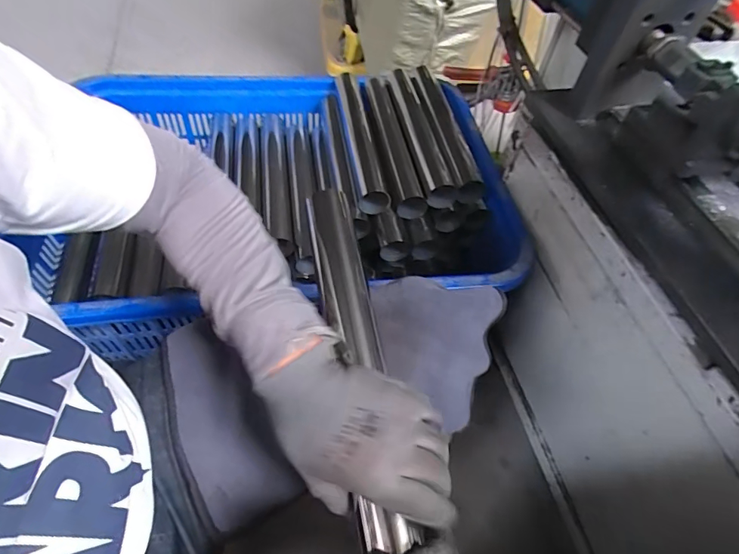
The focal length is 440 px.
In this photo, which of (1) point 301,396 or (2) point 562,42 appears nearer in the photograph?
(1) point 301,396

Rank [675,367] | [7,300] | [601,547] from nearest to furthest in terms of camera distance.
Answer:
[7,300], [675,367], [601,547]

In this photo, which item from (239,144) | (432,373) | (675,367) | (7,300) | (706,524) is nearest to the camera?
(7,300)

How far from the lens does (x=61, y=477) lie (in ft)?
0.953

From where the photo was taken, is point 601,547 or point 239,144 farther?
point 239,144

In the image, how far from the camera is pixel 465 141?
34.35 inches

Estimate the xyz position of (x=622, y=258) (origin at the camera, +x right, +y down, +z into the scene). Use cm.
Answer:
(31.6, -2.3, 54.7)

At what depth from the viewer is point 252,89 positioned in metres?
0.929

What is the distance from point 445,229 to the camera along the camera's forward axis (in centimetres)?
77.5

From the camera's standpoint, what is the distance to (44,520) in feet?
0.909

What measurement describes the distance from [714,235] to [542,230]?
0.226 m

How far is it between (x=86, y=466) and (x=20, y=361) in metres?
0.101

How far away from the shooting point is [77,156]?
0.294 m

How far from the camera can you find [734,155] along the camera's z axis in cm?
48.4

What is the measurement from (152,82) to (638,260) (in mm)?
949

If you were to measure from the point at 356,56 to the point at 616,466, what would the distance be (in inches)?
46.69

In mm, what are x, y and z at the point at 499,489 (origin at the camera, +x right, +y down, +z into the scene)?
(252, 412, 846)

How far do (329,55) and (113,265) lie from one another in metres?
0.946

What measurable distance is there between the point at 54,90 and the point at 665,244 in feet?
2.003

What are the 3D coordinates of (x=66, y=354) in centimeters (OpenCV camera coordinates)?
(-19.8, 5.1, 28.6)

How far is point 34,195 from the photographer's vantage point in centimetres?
27.5

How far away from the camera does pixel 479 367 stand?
52.7cm

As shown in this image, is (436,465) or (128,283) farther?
(128,283)
